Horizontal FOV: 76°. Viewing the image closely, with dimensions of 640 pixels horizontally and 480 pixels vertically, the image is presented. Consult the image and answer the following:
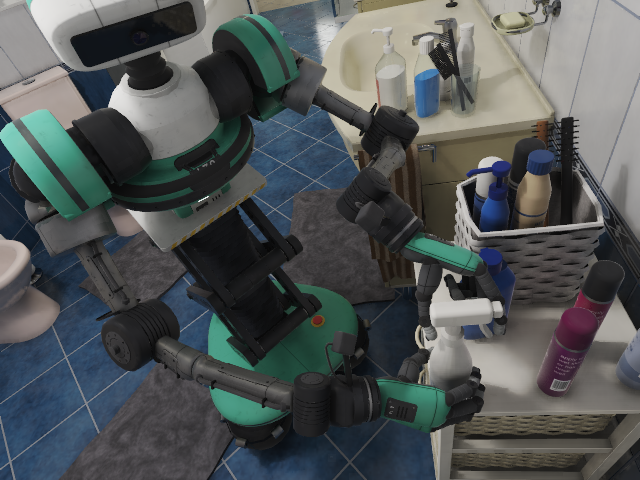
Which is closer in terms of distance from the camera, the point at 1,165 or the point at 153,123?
the point at 153,123

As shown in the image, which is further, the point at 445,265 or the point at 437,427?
the point at 437,427

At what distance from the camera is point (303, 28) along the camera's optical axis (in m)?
4.242

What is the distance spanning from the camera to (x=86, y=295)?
6.787 feet

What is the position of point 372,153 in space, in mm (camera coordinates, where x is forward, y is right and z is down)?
(826, 106, -175)

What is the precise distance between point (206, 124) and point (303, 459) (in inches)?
43.26

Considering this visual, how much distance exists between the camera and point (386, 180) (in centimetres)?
55.5

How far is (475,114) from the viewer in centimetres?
107.9

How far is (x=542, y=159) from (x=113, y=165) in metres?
0.652

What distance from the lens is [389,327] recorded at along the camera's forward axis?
1.599 meters

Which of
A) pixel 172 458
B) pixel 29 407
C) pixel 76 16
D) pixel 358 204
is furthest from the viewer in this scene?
pixel 29 407

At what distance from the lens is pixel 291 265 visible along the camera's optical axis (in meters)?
1.914

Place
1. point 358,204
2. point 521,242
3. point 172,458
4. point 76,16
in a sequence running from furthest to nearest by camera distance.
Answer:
1. point 172,458
2. point 521,242
3. point 76,16
4. point 358,204

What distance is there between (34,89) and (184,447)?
6.215ft

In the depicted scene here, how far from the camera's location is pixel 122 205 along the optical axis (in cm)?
77.5

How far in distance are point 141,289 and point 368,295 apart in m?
1.120

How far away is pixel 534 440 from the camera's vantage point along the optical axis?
789 mm

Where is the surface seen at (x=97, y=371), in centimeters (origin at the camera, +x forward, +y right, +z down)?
(172.7, -94.0, 55.5)

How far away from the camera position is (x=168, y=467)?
4.536 feet

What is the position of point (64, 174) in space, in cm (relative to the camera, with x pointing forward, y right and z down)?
(59.7, -37.3, -9.6)

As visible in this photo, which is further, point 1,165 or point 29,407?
point 1,165

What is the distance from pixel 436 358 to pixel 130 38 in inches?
24.06

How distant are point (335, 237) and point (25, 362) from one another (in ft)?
4.977
